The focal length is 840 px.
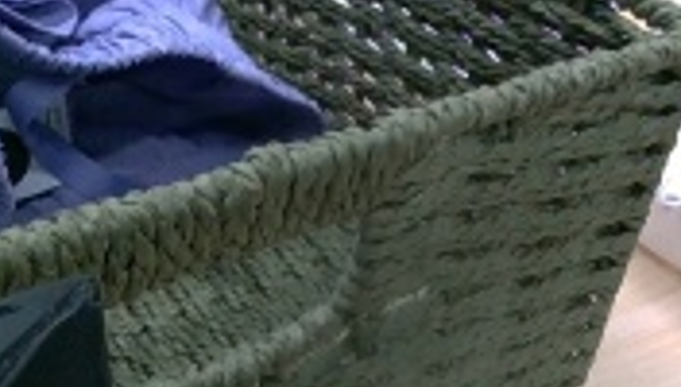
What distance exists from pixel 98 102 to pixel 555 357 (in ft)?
0.585

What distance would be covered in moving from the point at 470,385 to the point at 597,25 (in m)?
0.093

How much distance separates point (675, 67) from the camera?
17.2cm

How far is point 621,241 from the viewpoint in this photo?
205 millimetres

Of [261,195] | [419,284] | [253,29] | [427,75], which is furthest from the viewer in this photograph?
[253,29]

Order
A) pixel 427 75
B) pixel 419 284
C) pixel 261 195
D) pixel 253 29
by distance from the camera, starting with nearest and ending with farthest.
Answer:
pixel 261 195 < pixel 419 284 < pixel 427 75 < pixel 253 29

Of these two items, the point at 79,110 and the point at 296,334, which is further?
the point at 79,110

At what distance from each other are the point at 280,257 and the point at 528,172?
0.434 ft

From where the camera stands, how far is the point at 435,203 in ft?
0.509

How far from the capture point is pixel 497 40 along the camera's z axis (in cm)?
22.8

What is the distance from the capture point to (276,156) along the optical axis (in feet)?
0.420

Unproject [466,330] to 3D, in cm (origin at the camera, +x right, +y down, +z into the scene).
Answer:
(2.9, 3.2, 19.2)

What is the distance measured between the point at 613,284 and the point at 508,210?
0.208ft

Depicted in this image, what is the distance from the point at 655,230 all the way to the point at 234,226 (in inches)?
8.91

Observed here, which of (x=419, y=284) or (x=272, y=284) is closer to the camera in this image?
(x=419, y=284)

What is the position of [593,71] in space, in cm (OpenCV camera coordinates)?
(4.8, -2.3, 15.7)

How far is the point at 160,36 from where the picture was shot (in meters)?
0.253

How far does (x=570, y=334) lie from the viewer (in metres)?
0.221

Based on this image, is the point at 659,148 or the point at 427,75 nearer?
the point at 659,148

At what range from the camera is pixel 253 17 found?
35.2cm

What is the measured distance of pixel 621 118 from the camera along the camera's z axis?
0.172 metres

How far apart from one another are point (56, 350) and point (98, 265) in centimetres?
3.7

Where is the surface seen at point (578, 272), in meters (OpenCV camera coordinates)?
(0.059, 0.020, 0.204)
